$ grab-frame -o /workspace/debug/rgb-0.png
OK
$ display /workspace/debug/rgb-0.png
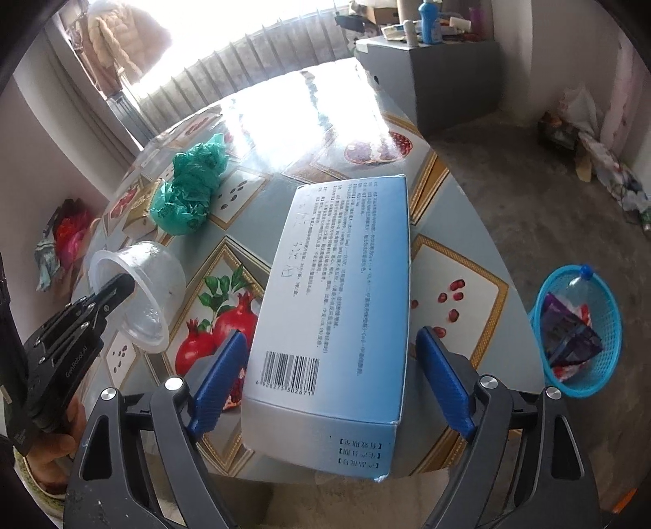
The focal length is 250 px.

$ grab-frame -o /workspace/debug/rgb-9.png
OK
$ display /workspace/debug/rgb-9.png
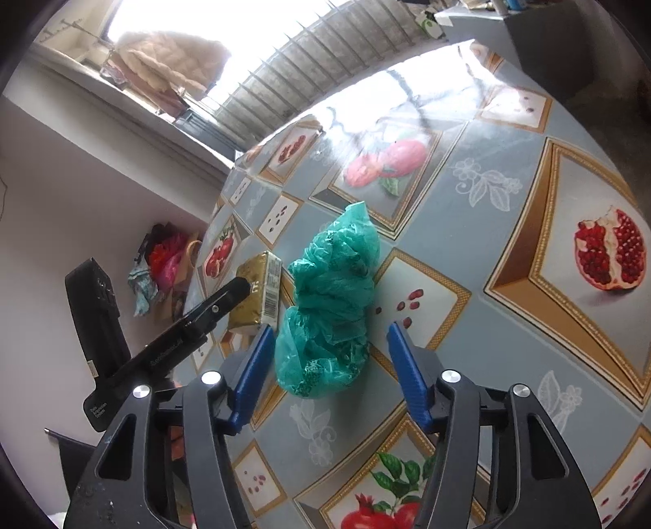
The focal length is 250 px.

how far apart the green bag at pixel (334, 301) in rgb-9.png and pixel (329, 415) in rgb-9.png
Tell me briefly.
approx 0.077 m

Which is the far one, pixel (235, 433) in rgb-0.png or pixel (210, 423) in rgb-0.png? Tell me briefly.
Pixel (235, 433) in rgb-0.png is further away.

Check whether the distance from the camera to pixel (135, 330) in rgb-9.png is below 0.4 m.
no

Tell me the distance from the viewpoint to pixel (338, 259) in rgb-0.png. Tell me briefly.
It's 0.119 m away.

